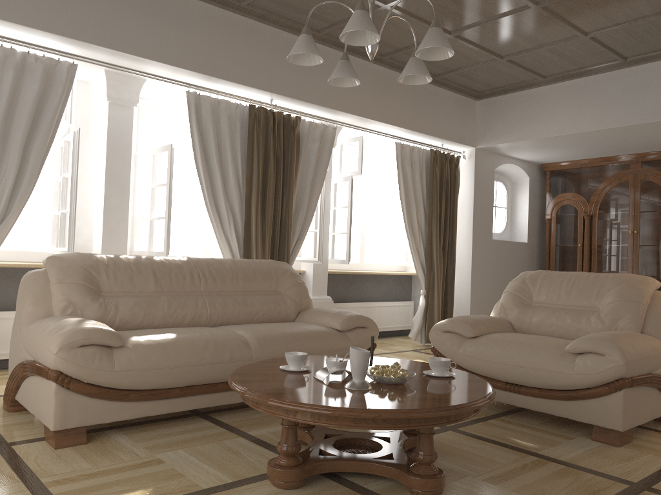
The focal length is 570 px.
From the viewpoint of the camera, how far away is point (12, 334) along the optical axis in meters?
3.29

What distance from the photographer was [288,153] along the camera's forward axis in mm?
5067

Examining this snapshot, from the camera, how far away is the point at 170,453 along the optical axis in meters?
2.61

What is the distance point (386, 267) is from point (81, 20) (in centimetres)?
450

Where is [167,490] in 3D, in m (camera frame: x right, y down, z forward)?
(-0.62, 0.93, 2.19)

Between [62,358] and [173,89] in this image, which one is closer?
[62,358]

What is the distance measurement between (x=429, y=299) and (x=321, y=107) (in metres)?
2.46

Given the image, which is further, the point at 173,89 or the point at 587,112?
the point at 587,112

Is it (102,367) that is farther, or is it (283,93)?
(283,93)

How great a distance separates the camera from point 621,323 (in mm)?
3478

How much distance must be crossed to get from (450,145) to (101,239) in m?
4.04

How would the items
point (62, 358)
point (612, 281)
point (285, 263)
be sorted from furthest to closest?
1. point (285, 263)
2. point (612, 281)
3. point (62, 358)

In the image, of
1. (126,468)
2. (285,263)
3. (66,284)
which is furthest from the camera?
(285,263)

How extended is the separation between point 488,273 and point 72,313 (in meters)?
5.01

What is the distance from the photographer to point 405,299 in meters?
7.26

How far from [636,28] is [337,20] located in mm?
2442

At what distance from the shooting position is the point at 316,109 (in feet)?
17.3

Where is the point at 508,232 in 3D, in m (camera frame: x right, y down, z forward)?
(2.38, -0.20, 7.63)

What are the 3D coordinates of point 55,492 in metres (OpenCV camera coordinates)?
(-1.03, 0.92, 2.14)

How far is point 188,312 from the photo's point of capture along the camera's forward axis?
356cm

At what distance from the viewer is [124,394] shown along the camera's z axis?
2799 mm

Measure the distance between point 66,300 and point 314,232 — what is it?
3002 mm

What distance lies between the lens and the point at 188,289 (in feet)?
12.0
